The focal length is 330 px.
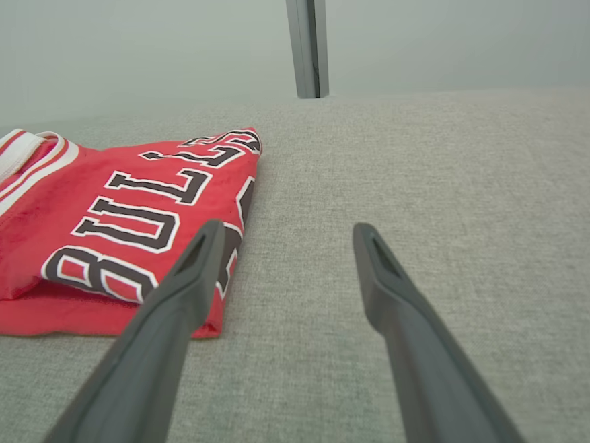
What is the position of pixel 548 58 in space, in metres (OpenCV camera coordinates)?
(0.424, -0.271, 0.531)

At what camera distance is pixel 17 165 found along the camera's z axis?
0.741 feet

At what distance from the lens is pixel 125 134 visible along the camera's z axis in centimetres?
34.8

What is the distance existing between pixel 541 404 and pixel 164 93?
0.763 meters

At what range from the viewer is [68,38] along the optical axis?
64.3cm

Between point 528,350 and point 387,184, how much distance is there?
0.391ft

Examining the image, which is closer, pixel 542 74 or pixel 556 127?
pixel 556 127

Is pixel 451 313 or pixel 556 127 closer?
pixel 451 313

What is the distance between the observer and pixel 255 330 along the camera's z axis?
153 mm

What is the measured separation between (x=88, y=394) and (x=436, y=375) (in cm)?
6.4

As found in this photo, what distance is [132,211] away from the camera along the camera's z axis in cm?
17.8

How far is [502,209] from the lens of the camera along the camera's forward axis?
18.9 cm

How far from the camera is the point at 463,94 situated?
0.332 meters

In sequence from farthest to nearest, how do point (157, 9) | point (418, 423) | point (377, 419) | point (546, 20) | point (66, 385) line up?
point (157, 9) → point (546, 20) → point (66, 385) → point (377, 419) → point (418, 423)

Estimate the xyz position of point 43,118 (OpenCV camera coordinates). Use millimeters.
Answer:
(-627, -258, 791)

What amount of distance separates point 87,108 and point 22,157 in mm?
626

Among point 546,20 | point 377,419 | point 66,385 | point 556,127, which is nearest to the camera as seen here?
point 377,419

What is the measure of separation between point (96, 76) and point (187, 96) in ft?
0.689

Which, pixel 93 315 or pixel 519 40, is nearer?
pixel 93 315

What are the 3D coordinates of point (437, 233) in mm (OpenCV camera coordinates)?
(78, 6, 181)

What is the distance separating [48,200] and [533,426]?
266 millimetres

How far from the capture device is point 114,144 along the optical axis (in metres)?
0.330

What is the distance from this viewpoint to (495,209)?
190 mm
